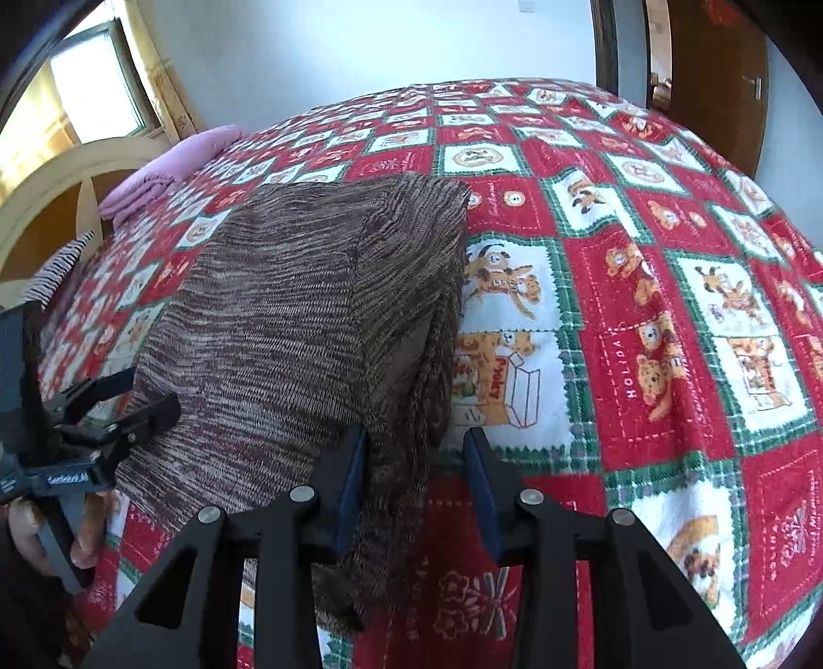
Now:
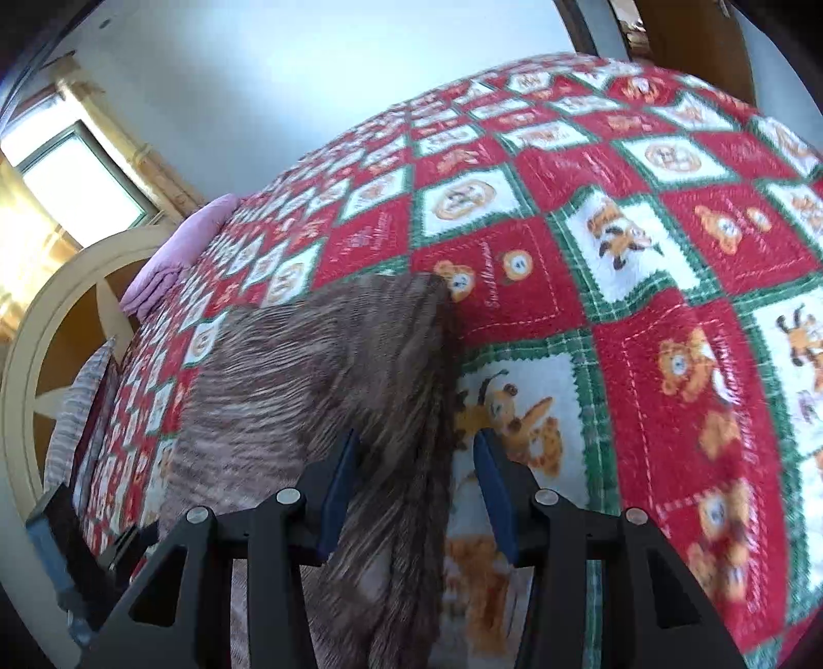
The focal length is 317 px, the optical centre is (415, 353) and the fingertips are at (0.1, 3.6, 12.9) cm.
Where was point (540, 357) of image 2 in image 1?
[526, 245]
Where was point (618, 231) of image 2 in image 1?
[588, 193]
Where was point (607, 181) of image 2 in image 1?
[588, 171]
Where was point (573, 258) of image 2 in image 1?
[554, 204]
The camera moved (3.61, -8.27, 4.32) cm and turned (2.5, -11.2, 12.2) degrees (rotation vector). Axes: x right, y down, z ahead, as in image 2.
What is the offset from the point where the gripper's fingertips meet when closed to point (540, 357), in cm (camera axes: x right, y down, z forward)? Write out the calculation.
In image 1: (526, 245)
Lens distortion: too large to triangulate
Estimated depth ~ 13.2 cm
Right of the camera ~ 5.6 cm
Down from the camera ~ 0.2 cm
From the fingertips = (right, down, depth) - fingertips = (5.6, 0.2, 13.2) - (0.1, 3.6, 12.9) = (5.5, -3.4, 0.3) cm
Would closing now pinch that exact spot? no
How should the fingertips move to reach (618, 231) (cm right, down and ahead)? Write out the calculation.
In image 1: (588, 193)
Lens distortion: too large to triangulate
Estimated depth ~ 13.4 cm
Right of the camera ~ 10.8 cm
Down from the camera ~ -6.5 cm
From the fingertips = (right, down, depth) - fingertips = (10.8, -6.5, 13.4) - (0.1, 3.6, 12.9) = (10.7, -10.1, 0.5) cm
Would closing now pinch that exact spot? no
